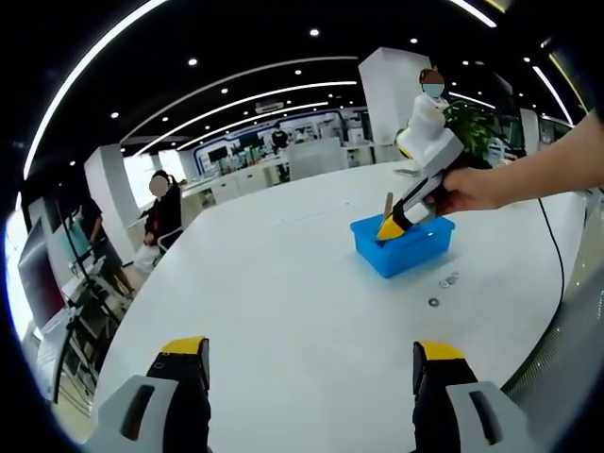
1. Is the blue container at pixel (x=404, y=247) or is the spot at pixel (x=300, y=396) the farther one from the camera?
blue container at pixel (x=404, y=247)
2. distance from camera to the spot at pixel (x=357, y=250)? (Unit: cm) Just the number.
37.7
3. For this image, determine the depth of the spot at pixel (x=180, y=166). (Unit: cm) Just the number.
468.3
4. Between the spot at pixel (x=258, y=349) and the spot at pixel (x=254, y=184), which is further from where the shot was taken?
spot at pixel (x=254, y=184)
